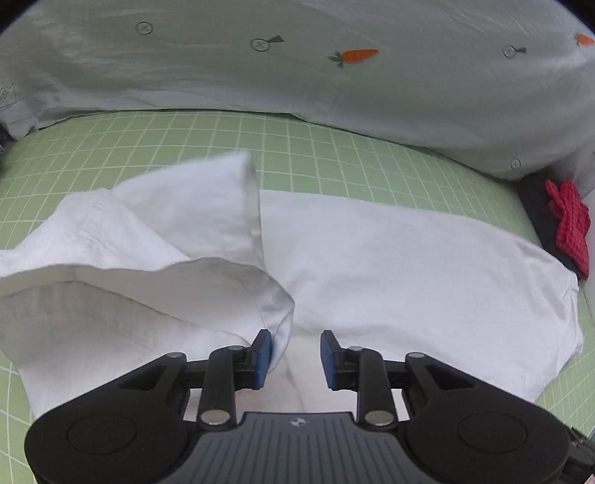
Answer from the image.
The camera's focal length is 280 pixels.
Question: What's the as-the-crow-flies distance from the white garment at <409, 268> to the green grid mat at <298, 149>? Tell me briefly.
Answer: That's roughly 9.7 inches.

Question: What's the as-the-crow-flies distance from the point at <227, 98> to the point at <368, 304>? Tell me briefly.
Answer: That's roughly 15.7 inches.

Question: What's the as-the-crow-flies distance from the point at <481, 302> to the point at <292, 175>? Tell me briefly.
Answer: That's roughly 11.8 inches.

Question: What's the as-the-crow-flies distance from the point at <392, 43> to the point at <503, 261>? Tell me briefly.
Answer: That's roughly 14.4 inches.

Question: Along the viewing direction, how far away is the white garment at <409, 268>? Tell me briefly.
Answer: 11.2 inches.

